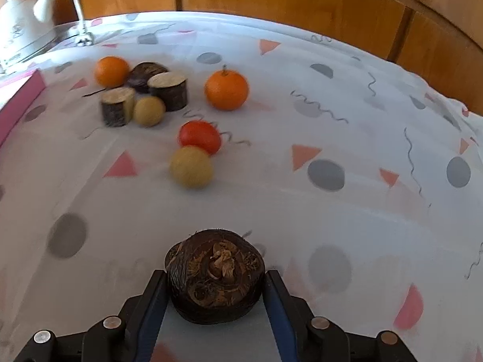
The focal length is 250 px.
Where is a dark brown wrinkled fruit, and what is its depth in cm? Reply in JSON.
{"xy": [215, 269], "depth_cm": 10.2}
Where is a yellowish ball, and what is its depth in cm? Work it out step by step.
Pixel: (190, 165)
Opposite edges: (169, 166), (212, 166)
Size in the image = 212 - 169 = 43 px
Physical size ≈ 2.7 cm
Distance = focal length · physical size / size in the image = 250 · 2.7 / 43 = 15.7 cm
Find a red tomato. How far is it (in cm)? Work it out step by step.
Pixel: (199, 133)
Opposite edges: (180, 129), (221, 142)
Size in the image = √((221 - 180)² + (142 - 129)²) = 43 px
Physical size ≈ 3.0 cm
Distance = focal length · physical size / size in the image = 250 · 3.0 / 43 = 17.4 cm
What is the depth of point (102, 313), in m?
0.114
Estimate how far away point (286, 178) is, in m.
0.169
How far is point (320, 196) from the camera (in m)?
0.160
